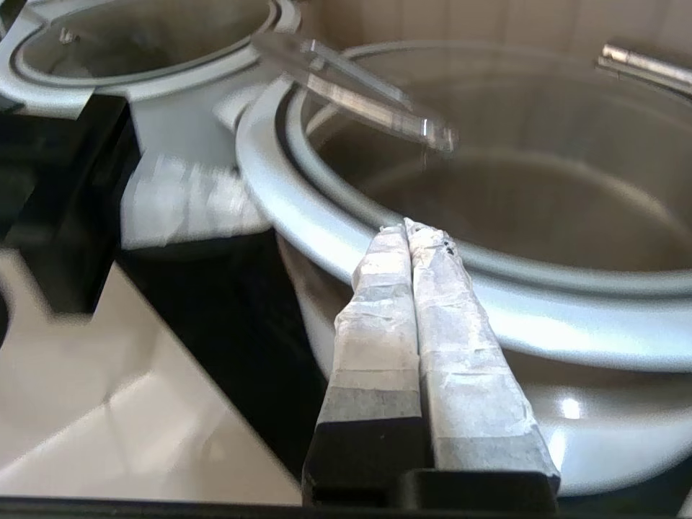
<question>What's the camera's distance to the pot near (x=628, y=432)? I need it in inches. Spell it out.</question>
<answer>eight inches</answer>
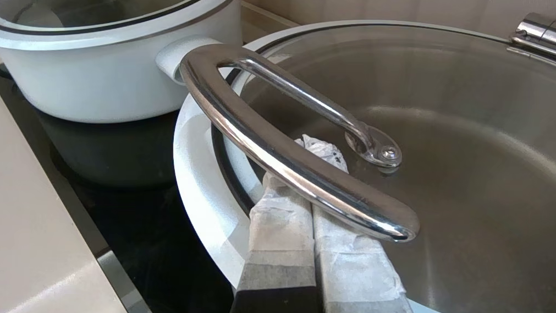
<question>What's the camera's distance to the surface at (x=163, y=186)? I need it in inches. Spell it out.</question>
<answer>fourteen inches</answer>
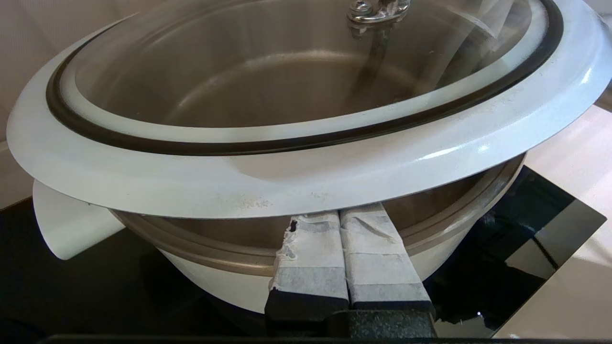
<question>What's the camera's distance to the surface at (x=171, y=297)? I need it in inches. Spell it out.</question>
<answer>ten inches</answer>
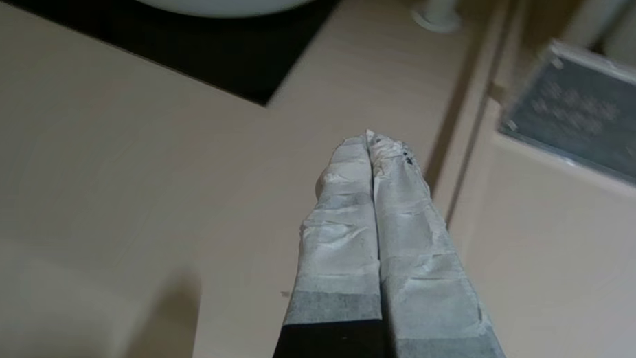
<question>What's the camera's distance to the surface at (x=612, y=251)? I need it in inches. Spell it out.</question>
<answer>fourteen inches</answer>
